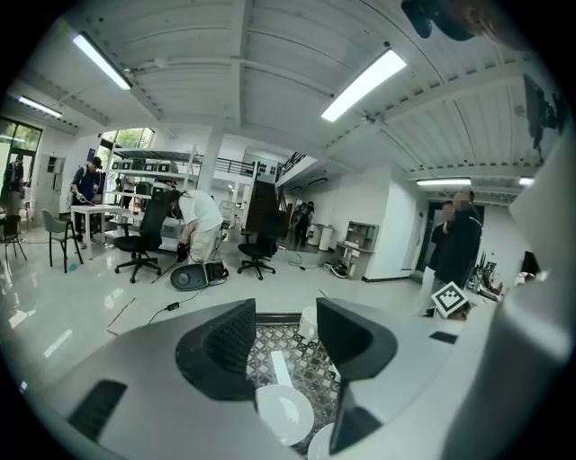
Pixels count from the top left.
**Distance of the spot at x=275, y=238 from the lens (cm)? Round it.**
222 centimeters

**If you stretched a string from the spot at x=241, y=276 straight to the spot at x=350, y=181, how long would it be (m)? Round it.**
3.82 meters

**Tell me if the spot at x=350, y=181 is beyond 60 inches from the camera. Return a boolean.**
True

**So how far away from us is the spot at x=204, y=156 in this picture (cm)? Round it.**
225 centimeters

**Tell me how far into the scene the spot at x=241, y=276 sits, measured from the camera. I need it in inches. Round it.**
81 inches

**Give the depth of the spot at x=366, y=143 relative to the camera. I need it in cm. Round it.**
218 centimeters

